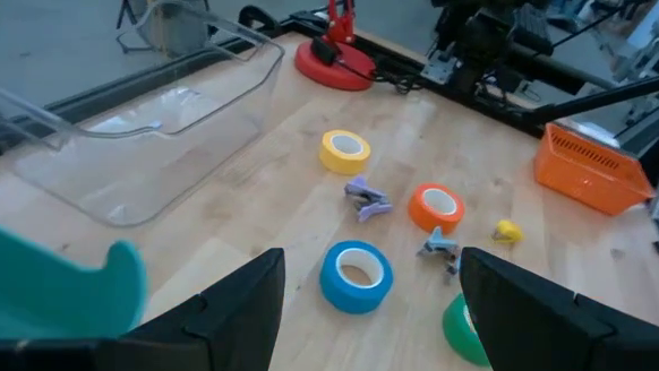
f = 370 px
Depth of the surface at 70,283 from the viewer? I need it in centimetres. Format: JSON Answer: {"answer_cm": 21.2}
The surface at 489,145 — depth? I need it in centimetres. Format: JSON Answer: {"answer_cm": 61.7}
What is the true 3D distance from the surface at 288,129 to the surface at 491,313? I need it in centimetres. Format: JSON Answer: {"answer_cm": 43.4}
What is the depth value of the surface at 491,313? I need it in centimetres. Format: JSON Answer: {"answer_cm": 8.6}
